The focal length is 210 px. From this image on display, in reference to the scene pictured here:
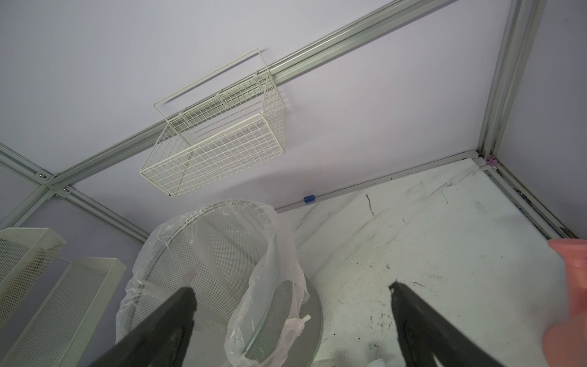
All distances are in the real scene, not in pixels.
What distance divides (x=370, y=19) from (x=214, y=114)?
13.91 inches

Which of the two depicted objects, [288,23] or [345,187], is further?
[345,187]

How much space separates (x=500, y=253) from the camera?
40.0 cm

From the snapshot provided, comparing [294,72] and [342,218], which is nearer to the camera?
[294,72]

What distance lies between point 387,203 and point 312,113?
305mm

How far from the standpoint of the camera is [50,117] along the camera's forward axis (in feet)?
1.61

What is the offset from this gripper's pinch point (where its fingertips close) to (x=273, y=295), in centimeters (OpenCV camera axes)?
(-1.8, 8.1, 15.2)

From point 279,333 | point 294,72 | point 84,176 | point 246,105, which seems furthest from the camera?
point 84,176

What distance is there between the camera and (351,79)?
1.446ft

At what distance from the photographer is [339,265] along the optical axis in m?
0.51

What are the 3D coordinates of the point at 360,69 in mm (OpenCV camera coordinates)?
(146, -210, 427)

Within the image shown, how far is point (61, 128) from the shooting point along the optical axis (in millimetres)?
511

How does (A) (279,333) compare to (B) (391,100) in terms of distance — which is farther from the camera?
(B) (391,100)

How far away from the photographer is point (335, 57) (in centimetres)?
40.4

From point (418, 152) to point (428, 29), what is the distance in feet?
0.96

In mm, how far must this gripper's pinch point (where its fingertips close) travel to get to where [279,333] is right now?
209

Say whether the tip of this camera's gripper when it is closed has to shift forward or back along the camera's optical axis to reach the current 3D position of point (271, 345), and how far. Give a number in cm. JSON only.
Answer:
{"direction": "forward", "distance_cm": 14.8}

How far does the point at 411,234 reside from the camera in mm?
488

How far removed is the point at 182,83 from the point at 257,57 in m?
0.17

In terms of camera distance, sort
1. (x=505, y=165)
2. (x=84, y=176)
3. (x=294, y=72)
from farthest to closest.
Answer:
(x=84, y=176)
(x=505, y=165)
(x=294, y=72)

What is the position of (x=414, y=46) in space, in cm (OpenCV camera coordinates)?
(24.1, -23.9, 40.0)

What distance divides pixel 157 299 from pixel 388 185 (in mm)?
591

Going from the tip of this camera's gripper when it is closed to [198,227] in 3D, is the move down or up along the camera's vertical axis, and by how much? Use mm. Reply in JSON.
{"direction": "down", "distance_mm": 43}

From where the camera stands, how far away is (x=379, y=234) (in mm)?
519

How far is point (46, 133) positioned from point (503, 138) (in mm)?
1151

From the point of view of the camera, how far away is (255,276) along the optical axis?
25.6 cm

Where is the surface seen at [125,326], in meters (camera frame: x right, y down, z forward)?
(-0.246, 0.209, 0.308)
